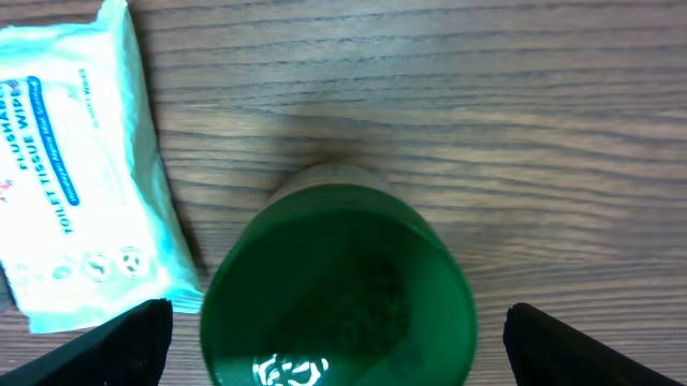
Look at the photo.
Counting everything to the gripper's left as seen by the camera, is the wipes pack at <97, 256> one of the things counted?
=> Yes.
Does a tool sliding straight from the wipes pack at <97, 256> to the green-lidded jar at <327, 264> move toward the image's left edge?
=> No.
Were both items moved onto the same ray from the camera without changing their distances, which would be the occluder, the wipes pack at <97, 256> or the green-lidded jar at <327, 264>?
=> The green-lidded jar.
